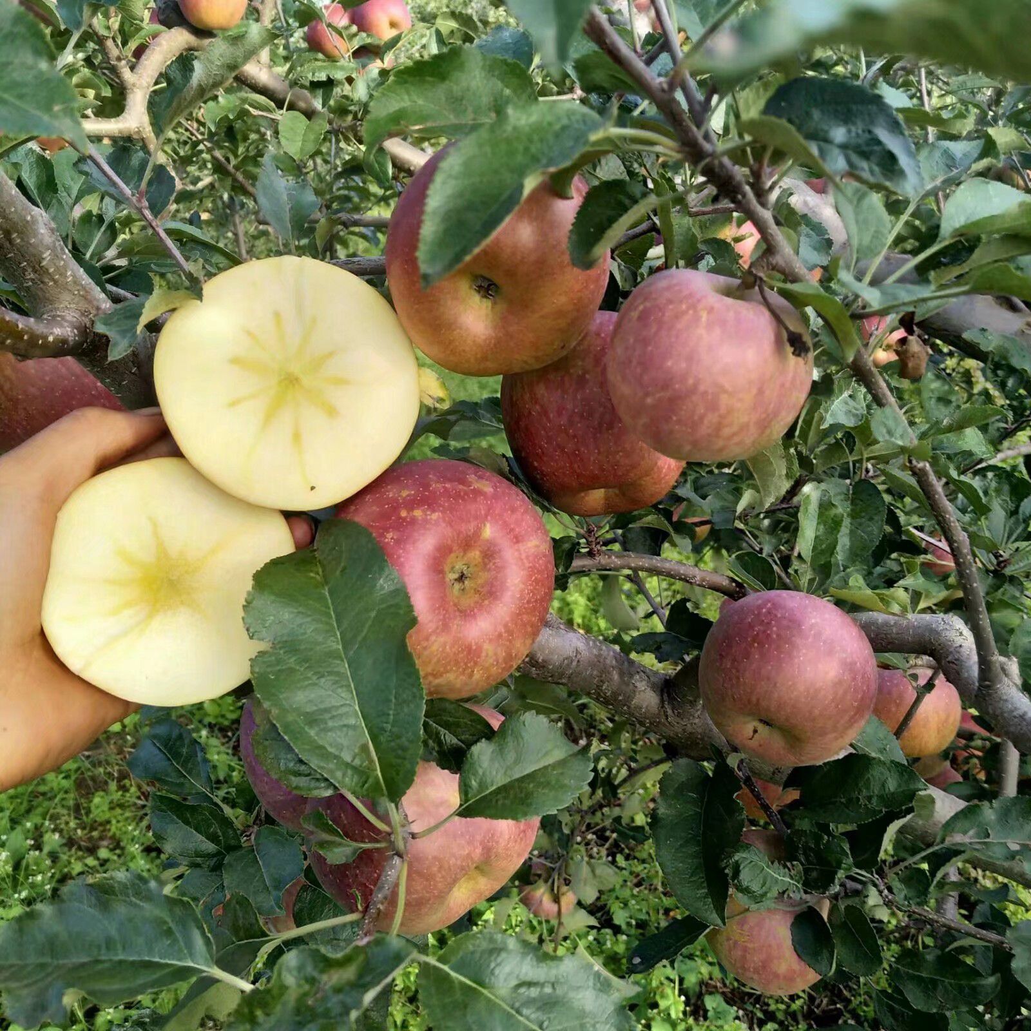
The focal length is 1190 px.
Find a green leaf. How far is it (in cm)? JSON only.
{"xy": [339, 660], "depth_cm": 35.8}
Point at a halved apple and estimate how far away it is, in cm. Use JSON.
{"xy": [288, 383], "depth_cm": 37.5}
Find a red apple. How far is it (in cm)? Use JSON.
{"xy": [461, 568], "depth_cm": 40.1}
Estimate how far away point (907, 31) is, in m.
0.228
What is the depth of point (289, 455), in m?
0.370
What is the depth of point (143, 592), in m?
0.378
